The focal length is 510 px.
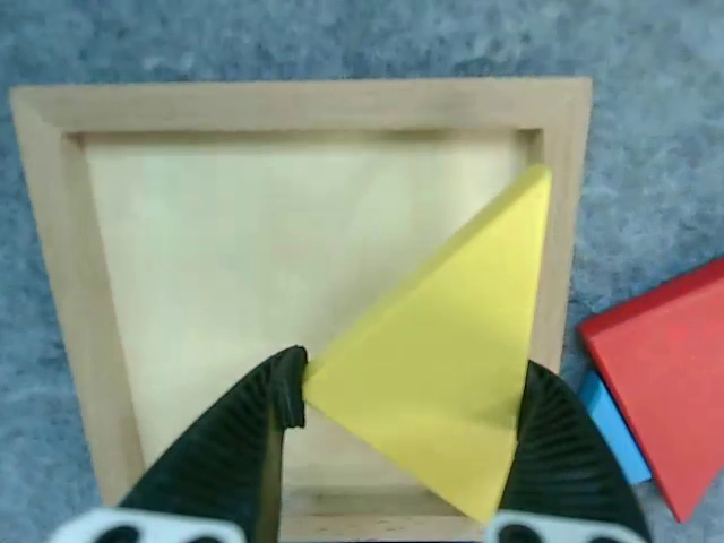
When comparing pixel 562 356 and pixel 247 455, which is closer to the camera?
pixel 247 455

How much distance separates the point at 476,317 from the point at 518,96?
0.155 ft

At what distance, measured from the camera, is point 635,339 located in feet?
0.41

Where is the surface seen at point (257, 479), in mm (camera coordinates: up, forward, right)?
(-34, 84, -19)

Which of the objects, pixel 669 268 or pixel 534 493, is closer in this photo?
pixel 534 493

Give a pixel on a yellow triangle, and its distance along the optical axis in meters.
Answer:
[453,375], 0.105 meters

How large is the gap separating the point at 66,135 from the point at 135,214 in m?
0.02

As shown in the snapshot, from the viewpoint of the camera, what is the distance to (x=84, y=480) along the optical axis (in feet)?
0.53

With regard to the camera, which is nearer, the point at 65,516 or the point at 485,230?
the point at 485,230

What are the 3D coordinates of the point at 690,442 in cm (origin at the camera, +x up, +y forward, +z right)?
(-4.4, 13.2, 8.1)

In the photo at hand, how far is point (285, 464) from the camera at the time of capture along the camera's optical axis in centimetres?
14.6

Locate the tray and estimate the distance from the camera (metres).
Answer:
[307,104], 0.108 metres

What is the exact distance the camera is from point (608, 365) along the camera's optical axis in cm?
12.7

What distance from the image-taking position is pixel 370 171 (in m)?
0.12

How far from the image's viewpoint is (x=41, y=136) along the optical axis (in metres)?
0.11

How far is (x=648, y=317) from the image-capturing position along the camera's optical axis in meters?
0.12

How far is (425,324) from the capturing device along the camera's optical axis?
102 mm

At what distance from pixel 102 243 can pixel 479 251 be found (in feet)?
0.30
